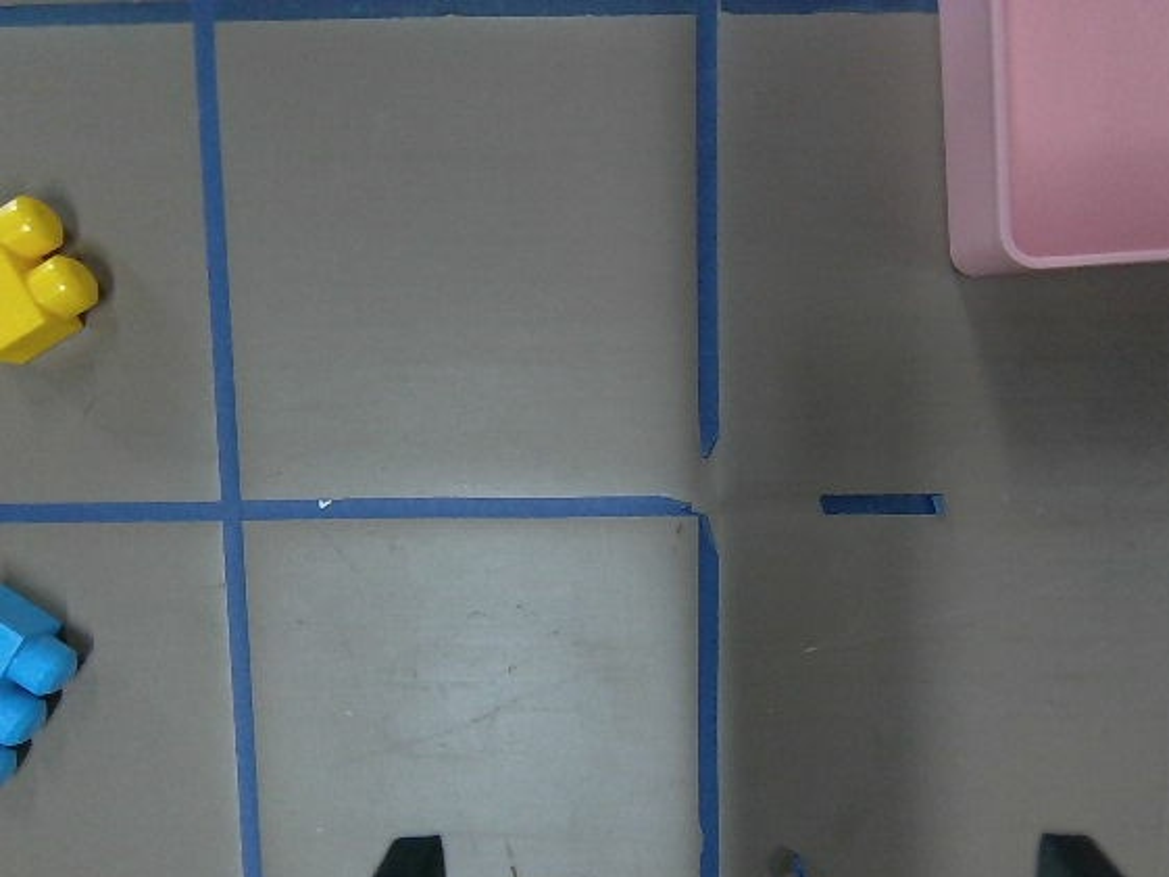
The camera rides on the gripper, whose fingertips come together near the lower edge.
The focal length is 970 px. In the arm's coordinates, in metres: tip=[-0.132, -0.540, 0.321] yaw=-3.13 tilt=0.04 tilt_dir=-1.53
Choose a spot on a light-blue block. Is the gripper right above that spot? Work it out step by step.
Light-blue block: pixel (38, 661)
Going straight down, the gripper lands at: (703, 572)
Offset right in the picture ≈ -0.325 m
Offset up in the picture ≈ -0.034 m
Picture right, in the arm's axes = (cos(yaw), sin(yaw)) = (cos(-3.13), sin(-3.13)) = (-1.000, -0.012)
Picture up, in the arm's axes = (-sin(yaw), cos(yaw)) = (0.012, -1.000)
Move = offset right × picture right + offset up × picture up = -0.325 × (-1.000, -0.012) + (-0.034) × (0.012, -1.000) = (0.325, 0.038) m
Goal = tip + move = (-0.132, -0.540) + (0.325, 0.038) = (0.193, -0.502) m
Length of the move = √(0.325² + 0.038²) = 0.327 m
Lined up (within 0.02 m)? 0.327 ≥ 0.02, so no
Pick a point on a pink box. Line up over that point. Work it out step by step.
Pink box: pixel (1122, 130)
Going straight down, the gripper lands at: (703, 572)
Offset right in the picture ≈ 0.202 m
Offset up in the picture ≈ 0.211 m
Picture right, in the arm's axes = (cos(yaw), sin(yaw)) = (cos(-3.13), sin(-3.13)) = (-1.000, -0.012)
Picture up, in the arm's axes = (-sin(yaw), cos(yaw)) = (0.012, -1.000)
Move = offset right × picture right + offset up × picture up = 0.202 × (-1.000, -0.012) + 0.211 × (0.012, -1.000) = (-0.199, -0.213) m
Goal = tip + move = (-0.132, -0.540) + (-0.199, -0.213) = (-0.331, -0.753) m
Length of the move = √((-0.199)² + (-0.213)²) = 0.291 m
Lined up before the move (within 0.02 m)? 0.291 ≥ 0.02, so no
